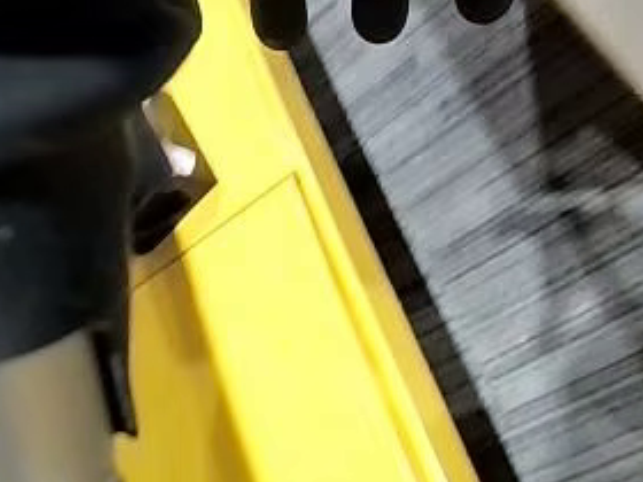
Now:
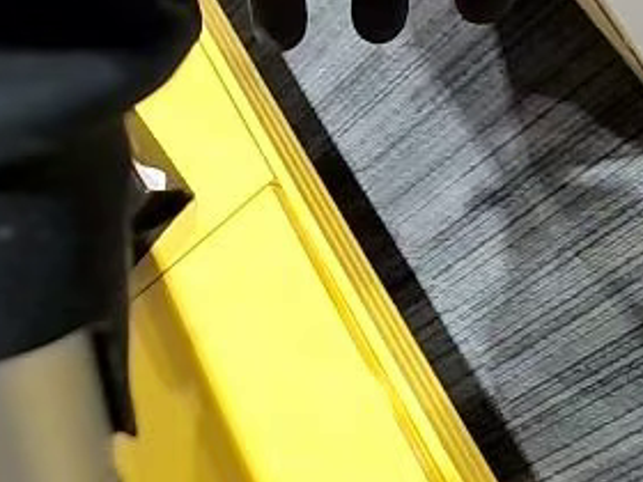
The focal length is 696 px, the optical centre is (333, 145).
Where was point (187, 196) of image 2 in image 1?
[210, 181]
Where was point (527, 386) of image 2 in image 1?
[523, 400]
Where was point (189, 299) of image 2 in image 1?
[205, 280]
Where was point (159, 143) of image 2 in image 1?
[188, 127]
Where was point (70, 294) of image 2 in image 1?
on the gripper
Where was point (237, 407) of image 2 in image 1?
[239, 384]
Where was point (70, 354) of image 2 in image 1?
on the gripper
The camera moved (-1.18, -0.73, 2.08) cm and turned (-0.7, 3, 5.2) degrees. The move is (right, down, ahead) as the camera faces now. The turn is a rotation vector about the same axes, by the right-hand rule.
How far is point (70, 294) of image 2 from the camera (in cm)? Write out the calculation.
In image 1: it moves with the camera, so can't triangulate
Depth ≈ 6.4 cm
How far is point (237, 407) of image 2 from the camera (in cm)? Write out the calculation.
In image 1: (239, 384)
Lens distortion: small
With the camera's turn undone = (239, 384) rotated by (0.7, -3, -5.2) degrees = (224, 386)
Disparity in y = 386 − 407 = -21 px
Pixels from centre = 386 − 145 = 241 px
Depth = (focal length × move down − pixels from centre × move ahead) ÷ disparity = (696 × (-0.73) − 241 × 2.08) ÷ (-21) = (-508.08 − 501.28) ÷ (-21) = -1009.36 ÷ (-21) = 48.1 cm
